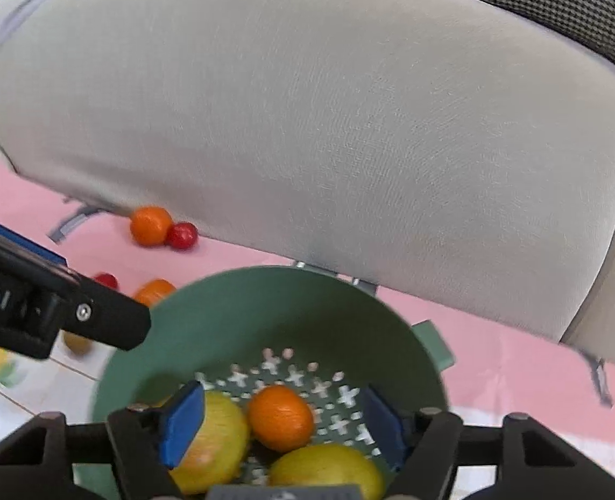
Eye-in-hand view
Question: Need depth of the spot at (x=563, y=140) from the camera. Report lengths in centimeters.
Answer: 30.6 cm, roughly.

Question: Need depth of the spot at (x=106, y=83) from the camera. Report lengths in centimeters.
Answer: 38.3 cm, roughly.

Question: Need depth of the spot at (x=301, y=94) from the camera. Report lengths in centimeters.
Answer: 34.7 cm, roughly.

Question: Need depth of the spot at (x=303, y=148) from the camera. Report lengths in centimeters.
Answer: 36.1 cm, roughly.

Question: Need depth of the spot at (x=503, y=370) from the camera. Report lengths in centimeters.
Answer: 31.2 cm, roughly.

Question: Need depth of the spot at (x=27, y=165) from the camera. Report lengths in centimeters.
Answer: 45.7 cm, roughly.

